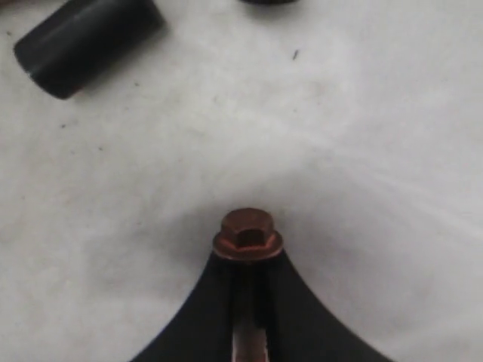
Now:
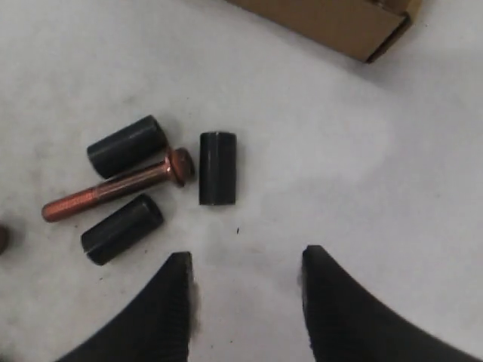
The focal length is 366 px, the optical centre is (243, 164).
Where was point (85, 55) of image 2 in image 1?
out of view
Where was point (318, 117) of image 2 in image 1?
out of view
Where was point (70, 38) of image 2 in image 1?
out of view
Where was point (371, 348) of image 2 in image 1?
on the gripper
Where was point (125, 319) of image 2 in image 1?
on the gripper
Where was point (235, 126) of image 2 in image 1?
out of view
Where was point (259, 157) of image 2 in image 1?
out of view
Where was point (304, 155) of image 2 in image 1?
out of view
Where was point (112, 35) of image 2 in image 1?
out of view
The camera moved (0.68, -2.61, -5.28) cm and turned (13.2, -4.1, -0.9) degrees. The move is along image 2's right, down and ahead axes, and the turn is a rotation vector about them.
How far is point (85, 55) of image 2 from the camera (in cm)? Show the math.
Match in image 1: out of view, so can't triangulate
Depth ≈ 16.7 cm
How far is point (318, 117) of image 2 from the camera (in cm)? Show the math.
Match in image 1: out of view, so can't triangulate
Depth ≈ 16.5 cm
